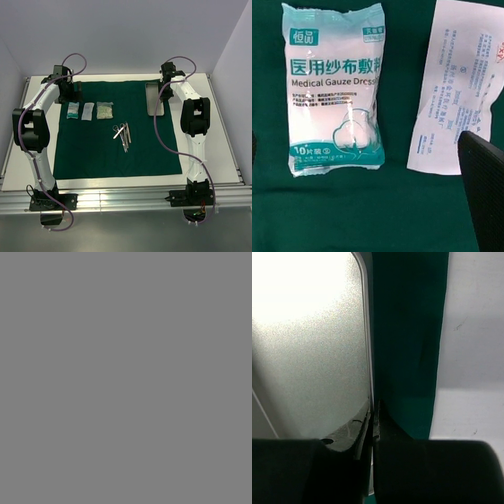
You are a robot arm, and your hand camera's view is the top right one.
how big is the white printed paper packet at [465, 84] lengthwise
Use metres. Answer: I'd say 0.115m.
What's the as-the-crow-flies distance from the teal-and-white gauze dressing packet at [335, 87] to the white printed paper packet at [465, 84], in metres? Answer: Somewhere around 0.080m.
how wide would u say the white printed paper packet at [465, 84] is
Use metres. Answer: 0.050m wide.
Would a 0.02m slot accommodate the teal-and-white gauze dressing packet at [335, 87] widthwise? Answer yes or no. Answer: No
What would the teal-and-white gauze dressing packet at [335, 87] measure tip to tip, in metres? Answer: Best guess, 0.097m.
